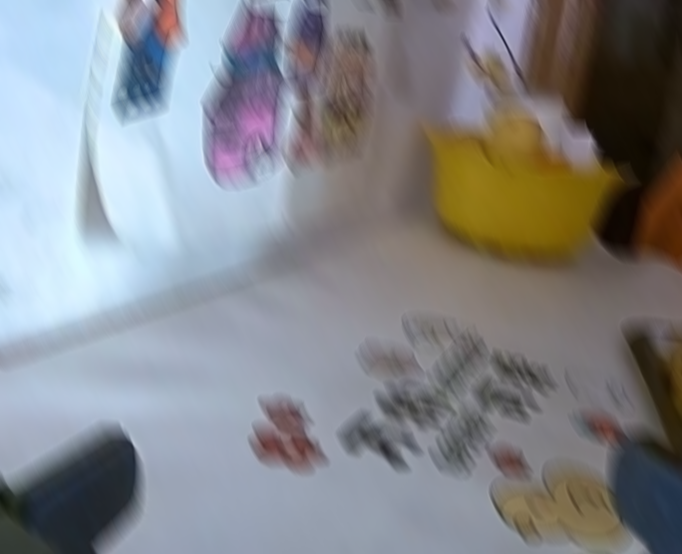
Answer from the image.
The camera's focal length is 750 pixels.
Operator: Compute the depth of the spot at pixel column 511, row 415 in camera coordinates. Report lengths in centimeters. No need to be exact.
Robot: 39 centimeters
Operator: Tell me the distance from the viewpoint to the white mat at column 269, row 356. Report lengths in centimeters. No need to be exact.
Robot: 41 centimeters
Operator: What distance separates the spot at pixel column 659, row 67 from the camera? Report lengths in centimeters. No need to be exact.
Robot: 95 centimeters
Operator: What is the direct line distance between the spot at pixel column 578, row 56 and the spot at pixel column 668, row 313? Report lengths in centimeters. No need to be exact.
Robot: 34 centimeters
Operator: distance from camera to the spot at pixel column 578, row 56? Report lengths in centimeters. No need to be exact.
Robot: 79 centimeters
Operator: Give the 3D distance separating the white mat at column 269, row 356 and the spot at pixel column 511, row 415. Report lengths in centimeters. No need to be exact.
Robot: 14 centimeters
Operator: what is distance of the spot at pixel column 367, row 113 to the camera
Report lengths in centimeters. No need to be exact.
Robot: 63 centimeters
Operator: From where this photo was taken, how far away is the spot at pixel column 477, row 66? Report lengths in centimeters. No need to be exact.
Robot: 75 centimeters
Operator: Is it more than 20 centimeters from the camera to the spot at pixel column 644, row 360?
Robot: yes
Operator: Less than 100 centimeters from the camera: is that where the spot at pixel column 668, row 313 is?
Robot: yes
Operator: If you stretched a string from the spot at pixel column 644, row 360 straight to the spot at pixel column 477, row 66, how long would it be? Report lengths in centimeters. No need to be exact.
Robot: 40 centimeters
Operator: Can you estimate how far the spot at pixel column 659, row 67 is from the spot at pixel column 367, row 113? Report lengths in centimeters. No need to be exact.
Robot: 55 centimeters
